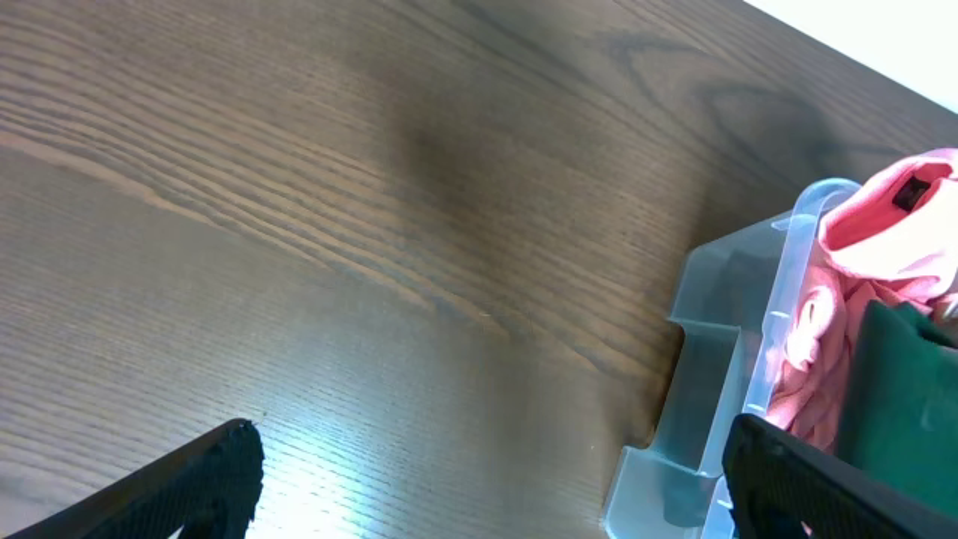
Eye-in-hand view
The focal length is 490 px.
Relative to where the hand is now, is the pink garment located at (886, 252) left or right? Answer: right
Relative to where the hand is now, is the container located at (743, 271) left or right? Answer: right
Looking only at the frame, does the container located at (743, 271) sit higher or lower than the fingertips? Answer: higher
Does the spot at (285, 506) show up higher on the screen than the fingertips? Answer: no
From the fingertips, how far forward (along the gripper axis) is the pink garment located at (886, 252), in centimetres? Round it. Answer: about 15 cm
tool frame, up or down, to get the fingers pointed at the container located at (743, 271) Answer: down
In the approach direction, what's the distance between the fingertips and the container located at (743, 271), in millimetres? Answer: about 219 mm
